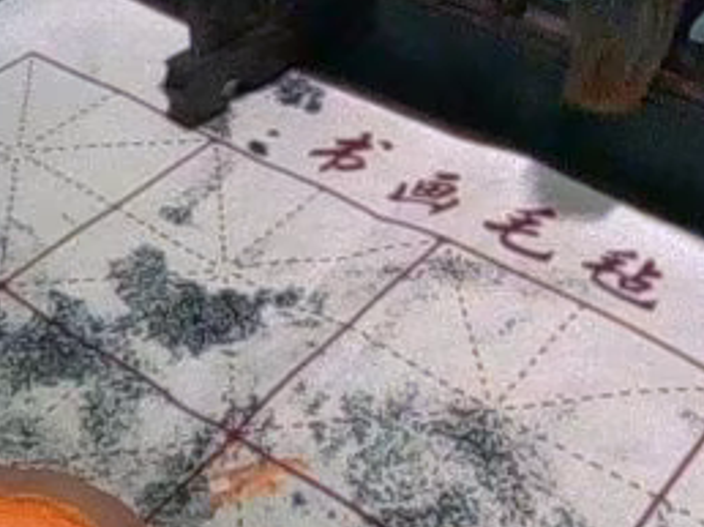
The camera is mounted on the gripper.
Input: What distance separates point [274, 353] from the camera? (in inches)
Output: The estimated depth of point [274, 353] from the camera is 12.2 inches.
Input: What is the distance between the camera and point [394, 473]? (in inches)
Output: In this image, the depth of point [394, 473] is roughly 10.8 inches.
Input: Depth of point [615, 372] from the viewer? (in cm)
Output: Point [615, 372] has a depth from the camera of 29.9 centimeters.
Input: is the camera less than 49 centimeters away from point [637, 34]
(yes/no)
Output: yes
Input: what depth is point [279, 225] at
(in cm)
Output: Point [279, 225] has a depth from the camera of 35.3 centimeters.
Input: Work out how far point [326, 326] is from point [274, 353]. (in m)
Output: Point [274, 353] lies at a distance from point [326, 326] of about 0.018 meters.
